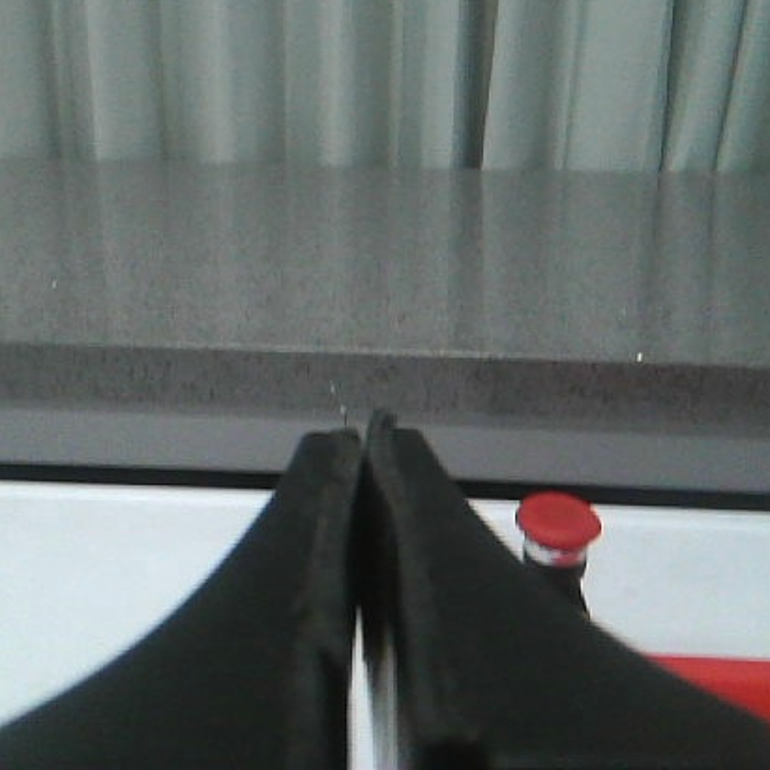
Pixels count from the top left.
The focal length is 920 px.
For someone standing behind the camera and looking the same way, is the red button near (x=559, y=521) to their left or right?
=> right
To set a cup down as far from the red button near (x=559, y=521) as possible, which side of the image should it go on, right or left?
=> left
